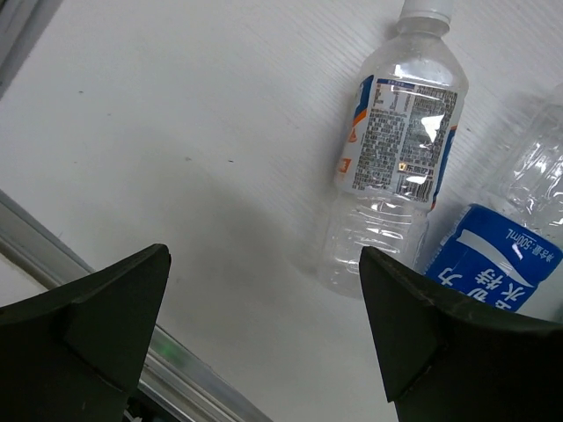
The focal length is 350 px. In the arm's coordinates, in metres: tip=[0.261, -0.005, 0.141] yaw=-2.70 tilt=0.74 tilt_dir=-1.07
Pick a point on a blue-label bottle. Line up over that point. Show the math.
Blue-label bottle: pixel (493, 264)
Where the gripper would land: (278, 211)
Error right in the image: about 0.137 m
Error up in the image: about -0.024 m
Image right, in the arm's axes = (cos(yaw), sin(yaw)) = (cos(-2.70), sin(-2.70)) = (-0.904, -0.427)
Image up, in the arm's axes = (-sin(yaw), cos(yaw)) = (0.427, -0.904)
Move = error right * image right + error up * image up = 0.137 * (-0.904, -0.427) + (-0.024) * (0.427, -0.904) = (-0.134, -0.037) m
New position = tip + move = (0.261, -0.005) + (-0.134, -0.037) = (0.127, -0.042) m
Length of the move = sqrt((-0.134)^2 + (-0.037)^2) = 0.139 m
Already lined up (within 0.02 m)? 0.139 >= 0.02, so no
